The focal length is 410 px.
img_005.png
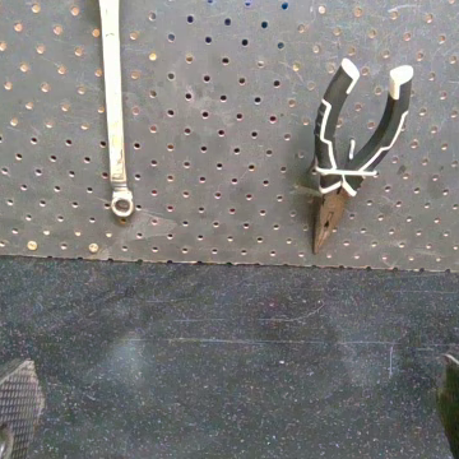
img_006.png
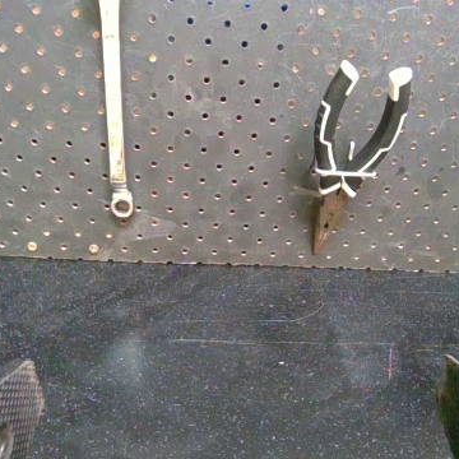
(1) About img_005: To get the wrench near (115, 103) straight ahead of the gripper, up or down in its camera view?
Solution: Up.
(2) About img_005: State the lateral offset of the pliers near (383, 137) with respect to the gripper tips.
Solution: Right 9.1 cm.
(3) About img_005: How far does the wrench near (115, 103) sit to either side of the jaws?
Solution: Left 10.0 cm.
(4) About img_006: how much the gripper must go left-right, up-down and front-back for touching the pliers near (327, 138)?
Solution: Right 5.4 cm, up 0.4 cm and forward 21.7 cm.
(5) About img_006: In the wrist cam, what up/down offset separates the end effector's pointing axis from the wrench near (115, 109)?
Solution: Up 1.8 cm.
